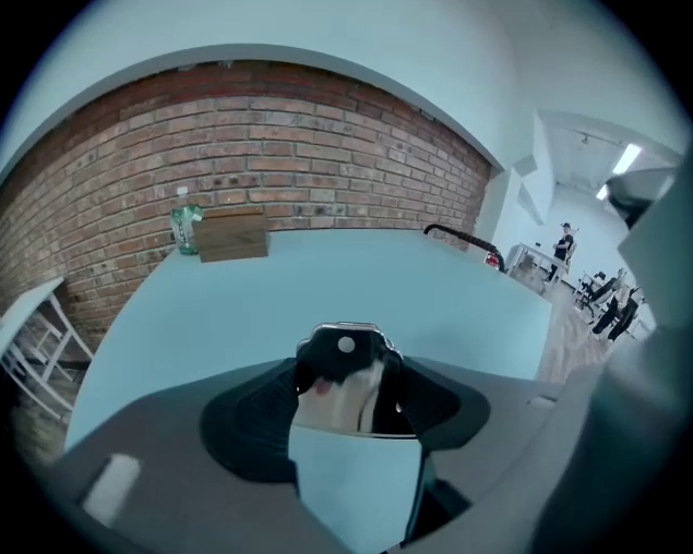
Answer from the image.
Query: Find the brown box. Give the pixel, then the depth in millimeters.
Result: (234,236), 359 mm
